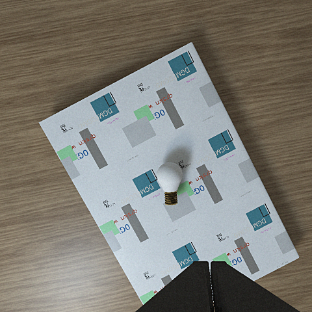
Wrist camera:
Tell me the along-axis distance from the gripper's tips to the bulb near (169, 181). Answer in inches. 4.3 inches
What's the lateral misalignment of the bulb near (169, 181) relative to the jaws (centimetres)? 2.6 centimetres left
